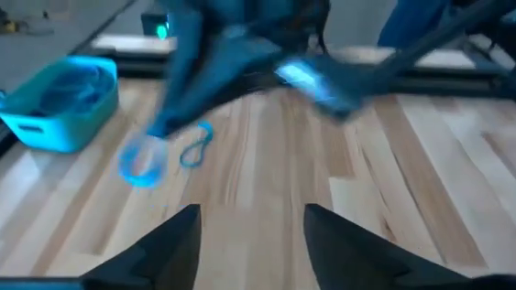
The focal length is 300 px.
Prompt: Horizontal alignment with the teal basket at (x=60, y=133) requires moving which way, left or right?
Response: left

Prompt: Compute the distance along the gripper's forward axis from the finger tips to the teal basket.
Response: approx. 9.5 inches

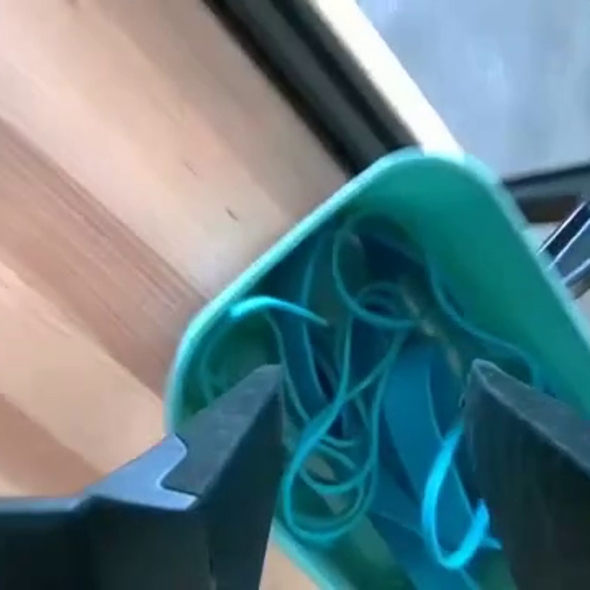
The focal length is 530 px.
Prompt: Horizontal alignment with the teal basket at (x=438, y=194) requires moving which way, left or right?
Response: right

Prompt: Compute the distance along the gripper's forward axis from the finger tips to the teal basket.
Response: approx. 1.9 inches

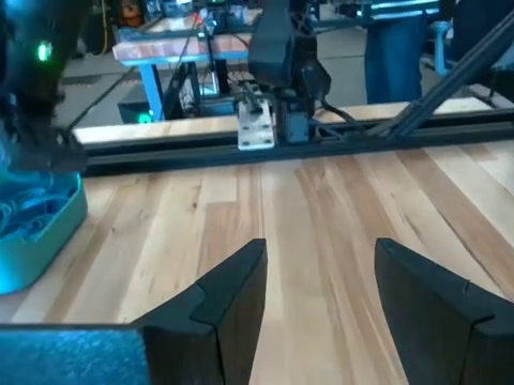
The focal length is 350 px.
Prompt: Horizontal alignment with the teal basket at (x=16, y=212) requires moving which way, left or right?
Response: left

Prompt: Compute the distance along the gripper's forward axis from the finger tips to the teal basket.
Response: approx. 8.7 inches

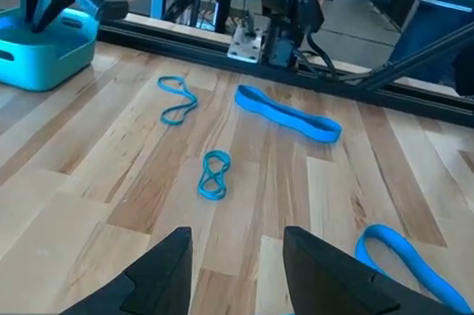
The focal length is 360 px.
Prompt: Horizontal alignment with the teal basket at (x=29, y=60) requires moving which way, left or right?
Response: left

Prompt: Compute the distance along the gripper's forward axis from the finger tips to the teal basket.
Response: approx. 12.3 inches

